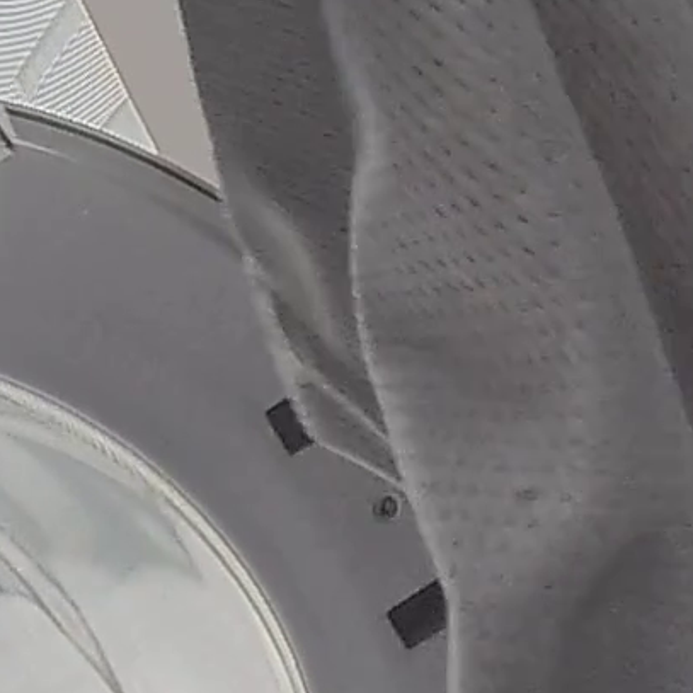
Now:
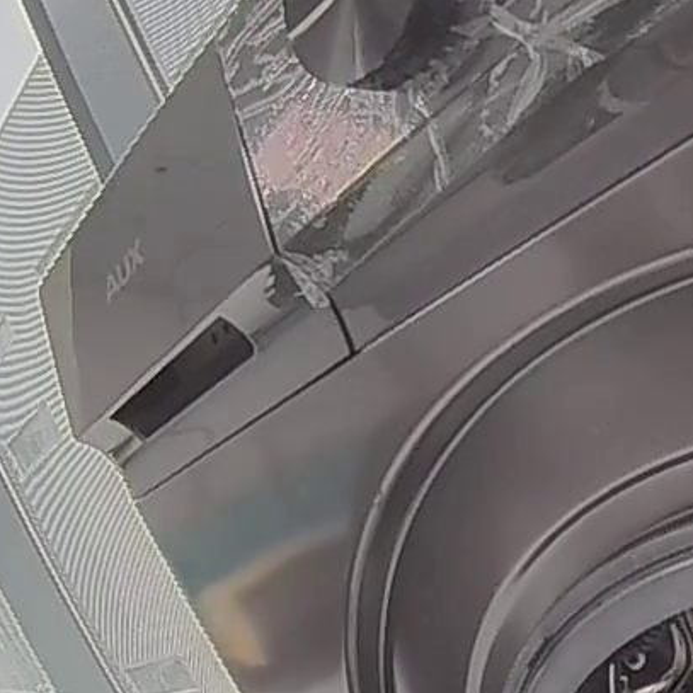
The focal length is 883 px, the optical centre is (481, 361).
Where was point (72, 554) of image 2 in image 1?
hidden
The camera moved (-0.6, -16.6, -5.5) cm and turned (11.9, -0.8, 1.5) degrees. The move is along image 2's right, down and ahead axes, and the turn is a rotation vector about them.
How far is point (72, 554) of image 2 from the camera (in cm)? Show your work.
Same point in image 1: hidden, so can't triangulate
Estimated depth ≈ 224.8 cm
